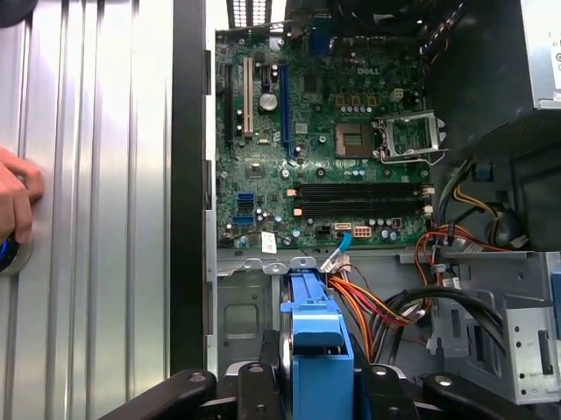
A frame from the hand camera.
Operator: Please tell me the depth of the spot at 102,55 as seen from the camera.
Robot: The camera is 15.8 inches from the spot at 102,55.
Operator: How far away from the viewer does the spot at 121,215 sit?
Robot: Roughly 14.9 inches.
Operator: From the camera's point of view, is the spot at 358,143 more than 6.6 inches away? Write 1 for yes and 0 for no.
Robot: 1
